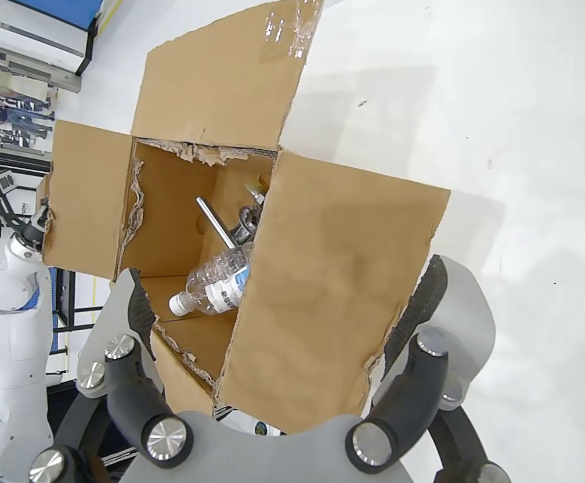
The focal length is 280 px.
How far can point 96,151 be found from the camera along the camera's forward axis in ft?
1.30

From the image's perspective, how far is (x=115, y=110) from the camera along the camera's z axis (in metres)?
2.86

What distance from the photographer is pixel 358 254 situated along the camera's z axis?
7.87 inches

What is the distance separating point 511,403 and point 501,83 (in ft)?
0.96

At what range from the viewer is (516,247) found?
242 mm

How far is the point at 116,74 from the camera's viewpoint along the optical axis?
2926 mm

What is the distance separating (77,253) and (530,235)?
1.913ft

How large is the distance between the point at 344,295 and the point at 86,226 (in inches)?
16.66

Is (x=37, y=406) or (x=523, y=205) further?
(x=37, y=406)

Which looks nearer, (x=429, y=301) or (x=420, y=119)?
(x=429, y=301)

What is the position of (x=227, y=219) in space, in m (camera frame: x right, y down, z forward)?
(-0.122, -0.038, 0.497)

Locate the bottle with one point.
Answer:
[216, 287]

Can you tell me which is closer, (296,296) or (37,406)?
(296,296)

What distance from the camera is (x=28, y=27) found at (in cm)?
296.3

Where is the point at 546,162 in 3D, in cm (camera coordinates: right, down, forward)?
(21.5, -6.7, 23.0)

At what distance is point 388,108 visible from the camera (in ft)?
1.06

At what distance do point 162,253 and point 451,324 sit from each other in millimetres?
478

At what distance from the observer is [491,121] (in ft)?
0.85
